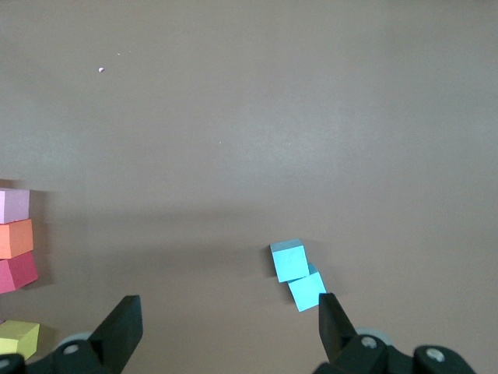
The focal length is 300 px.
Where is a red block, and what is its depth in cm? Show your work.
Pixel: (18, 270)
Edges: (11, 258), (20, 287)
Apparent span = sqrt((20 - 11)^2 + (287 - 258)^2) = 30 px
True span ≈ 5.6 cm
Depth = focal length * true span / apparent span = 300 * 5.6 / 30 = 56.0 cm
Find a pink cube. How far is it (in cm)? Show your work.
Pixel: (14, 200)
Edges: (14, 189), (14, 221)
Apparent span = 221 - 189 = 32 px
True span ≈ 6.2 cm
Depth = focal length * true span / apparent span = 300 * 6.2 / 32 = 58.1 cm
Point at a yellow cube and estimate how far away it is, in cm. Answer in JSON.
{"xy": [18, 335], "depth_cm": 56.9}
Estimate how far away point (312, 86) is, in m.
0.59
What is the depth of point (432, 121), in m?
0.60
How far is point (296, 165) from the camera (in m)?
0.60
